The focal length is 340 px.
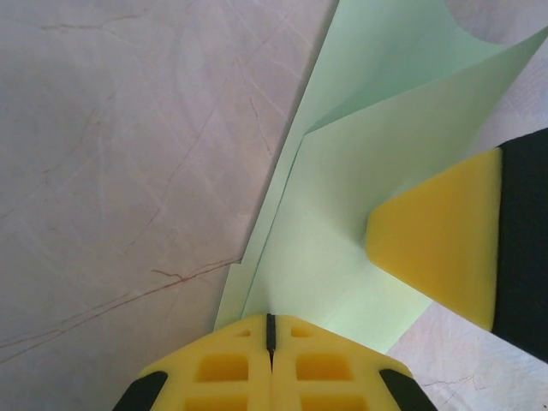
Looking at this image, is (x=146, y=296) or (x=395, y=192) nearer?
(x=146, y=296)

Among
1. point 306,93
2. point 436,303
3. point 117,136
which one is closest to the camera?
point 117,136

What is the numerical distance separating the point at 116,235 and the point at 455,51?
12.6 centimetres

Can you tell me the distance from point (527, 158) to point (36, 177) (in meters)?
0.090

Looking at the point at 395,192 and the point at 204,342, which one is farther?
the point at 395,192

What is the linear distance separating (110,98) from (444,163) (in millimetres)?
119

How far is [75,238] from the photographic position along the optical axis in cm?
6.3

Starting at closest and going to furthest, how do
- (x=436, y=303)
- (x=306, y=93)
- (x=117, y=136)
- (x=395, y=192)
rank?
(x=117, y=136) → (x=306, y=93) → (x=395, y=192) → (x=436, y=303)

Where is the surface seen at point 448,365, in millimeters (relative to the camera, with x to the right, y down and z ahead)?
(92, 81, 170)

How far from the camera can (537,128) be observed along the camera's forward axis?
17.3 centimetres

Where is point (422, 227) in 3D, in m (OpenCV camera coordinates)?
(0.036, 0.005, 0.079)

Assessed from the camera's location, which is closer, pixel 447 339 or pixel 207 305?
pixel 207 305

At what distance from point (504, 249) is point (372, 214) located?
0.039 meters

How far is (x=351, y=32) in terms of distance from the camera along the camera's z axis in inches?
3.58

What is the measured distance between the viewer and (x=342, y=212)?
102mm

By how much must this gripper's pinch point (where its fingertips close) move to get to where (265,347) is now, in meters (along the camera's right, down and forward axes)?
(-0.002, -0.005, -0.022)

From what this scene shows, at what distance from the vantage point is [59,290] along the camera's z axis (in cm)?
6.4

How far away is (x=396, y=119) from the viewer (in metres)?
0.108

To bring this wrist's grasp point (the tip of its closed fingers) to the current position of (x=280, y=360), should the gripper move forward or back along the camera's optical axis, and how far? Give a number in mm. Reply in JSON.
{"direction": "back", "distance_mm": 27}

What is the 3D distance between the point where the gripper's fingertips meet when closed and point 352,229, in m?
0.040

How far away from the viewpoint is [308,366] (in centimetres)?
7.1

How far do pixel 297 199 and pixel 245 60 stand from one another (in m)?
0.037

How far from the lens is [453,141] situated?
0.130 m

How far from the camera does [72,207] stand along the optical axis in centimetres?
6.2

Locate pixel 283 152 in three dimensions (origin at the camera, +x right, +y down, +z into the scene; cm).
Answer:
(0.4, -1.4, 8.6)

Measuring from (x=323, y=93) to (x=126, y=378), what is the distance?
0.276 feet

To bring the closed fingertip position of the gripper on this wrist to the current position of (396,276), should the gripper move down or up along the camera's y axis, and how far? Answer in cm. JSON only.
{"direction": "up", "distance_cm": 1.8}
